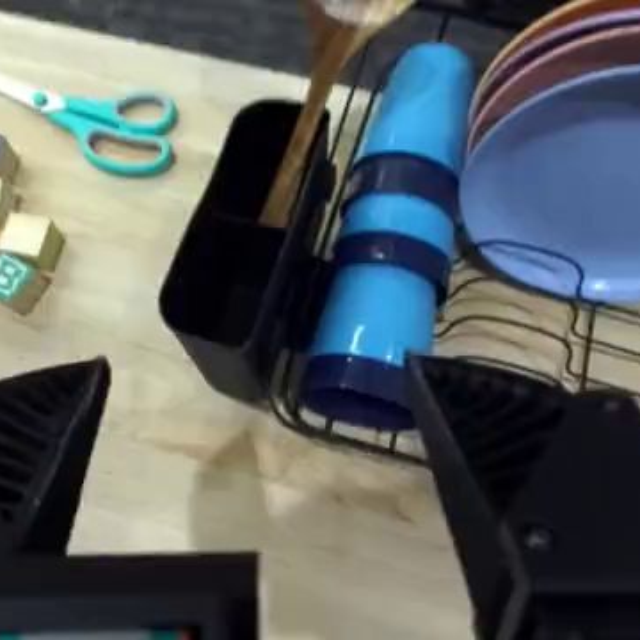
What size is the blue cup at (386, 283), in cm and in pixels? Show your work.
True span ~ 26.1 cm
Opposite edges: (354, 421), (442, 44)
Span in pixels = sqrt((442 - 354)**2 + (421 - 44)**2) = 387 px
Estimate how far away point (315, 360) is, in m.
0.36
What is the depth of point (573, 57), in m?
0.33
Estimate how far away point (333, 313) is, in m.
0.37
